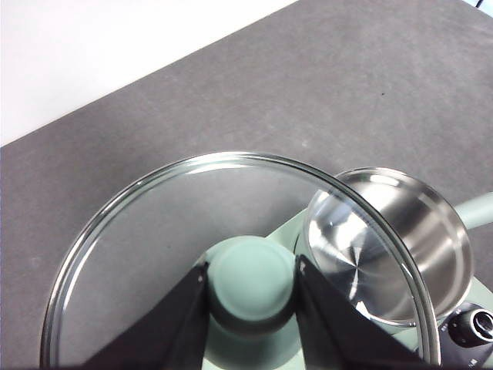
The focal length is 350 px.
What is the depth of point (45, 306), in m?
0.420
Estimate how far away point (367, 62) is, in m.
0.663
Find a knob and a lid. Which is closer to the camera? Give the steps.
Knob: at (471, 327), depth ≈ 35.5 cm
Lid: at (149, 234), depth ≈ 40.9 cm
Depths: 35.5 < 40.9
Closer: knob
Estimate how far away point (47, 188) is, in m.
0.497
